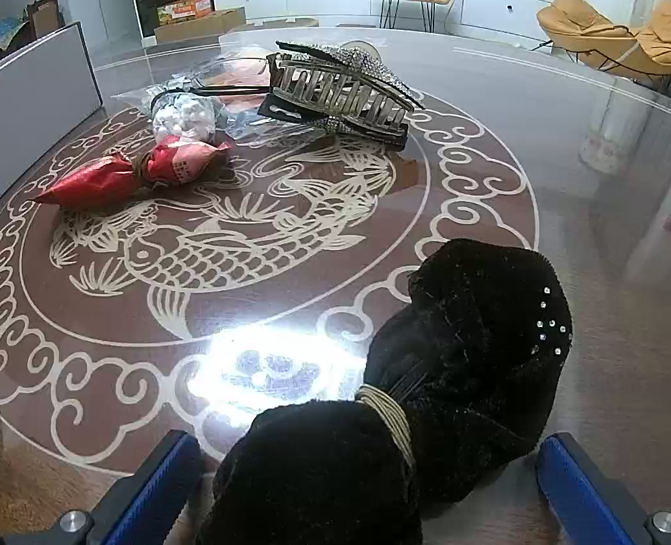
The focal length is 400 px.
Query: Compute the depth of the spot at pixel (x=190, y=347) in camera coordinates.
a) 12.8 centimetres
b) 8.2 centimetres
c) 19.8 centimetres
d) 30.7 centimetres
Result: a) 12.8 centimetres
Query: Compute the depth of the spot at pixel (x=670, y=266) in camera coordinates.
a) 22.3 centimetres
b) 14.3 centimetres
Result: b) 14.3 centimetres
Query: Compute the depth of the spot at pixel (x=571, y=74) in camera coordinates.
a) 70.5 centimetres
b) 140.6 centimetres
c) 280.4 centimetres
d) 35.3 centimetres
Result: d) 35.3 centimetres
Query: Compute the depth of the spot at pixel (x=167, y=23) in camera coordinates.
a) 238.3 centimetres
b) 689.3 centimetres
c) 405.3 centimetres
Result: a) 238.3 centimetres
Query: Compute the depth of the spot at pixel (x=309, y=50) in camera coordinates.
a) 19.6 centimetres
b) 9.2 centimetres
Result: a) 19.6 centimetres
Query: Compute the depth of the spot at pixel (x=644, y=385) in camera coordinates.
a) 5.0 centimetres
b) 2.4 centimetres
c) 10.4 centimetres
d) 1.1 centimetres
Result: c) 10.4 centimetres
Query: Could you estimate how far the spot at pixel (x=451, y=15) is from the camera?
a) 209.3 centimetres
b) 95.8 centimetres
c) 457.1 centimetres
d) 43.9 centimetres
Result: a) 209.3 centimetres
